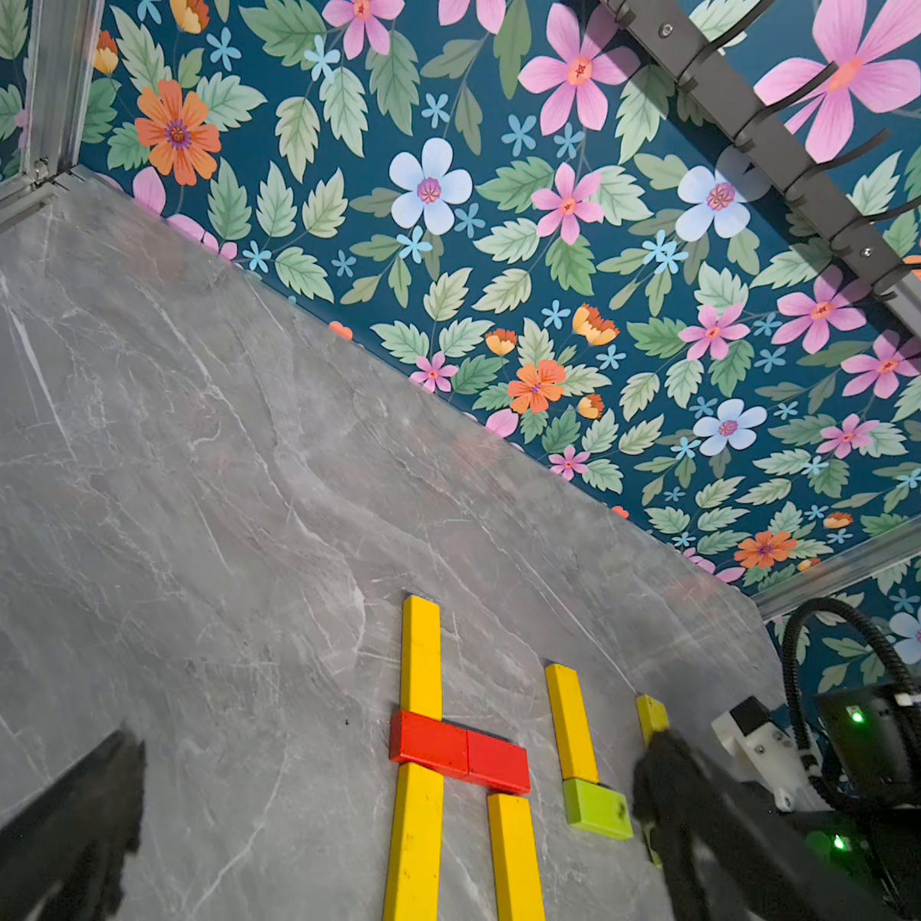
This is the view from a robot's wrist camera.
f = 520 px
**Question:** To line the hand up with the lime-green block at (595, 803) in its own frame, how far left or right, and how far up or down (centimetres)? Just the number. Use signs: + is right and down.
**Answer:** (15.4, 33.2)

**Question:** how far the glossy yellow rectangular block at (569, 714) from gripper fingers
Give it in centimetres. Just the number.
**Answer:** 42.0

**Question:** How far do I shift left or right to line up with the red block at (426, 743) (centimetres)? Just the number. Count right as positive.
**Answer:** 1.4

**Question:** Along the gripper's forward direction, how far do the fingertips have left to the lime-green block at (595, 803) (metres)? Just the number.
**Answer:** 0.195

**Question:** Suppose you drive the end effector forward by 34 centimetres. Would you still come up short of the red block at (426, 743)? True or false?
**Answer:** False.

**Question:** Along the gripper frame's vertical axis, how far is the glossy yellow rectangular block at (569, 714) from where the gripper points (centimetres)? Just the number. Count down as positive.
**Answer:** 30.4

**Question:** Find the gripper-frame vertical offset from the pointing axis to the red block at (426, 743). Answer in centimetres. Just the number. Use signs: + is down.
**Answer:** 24.0

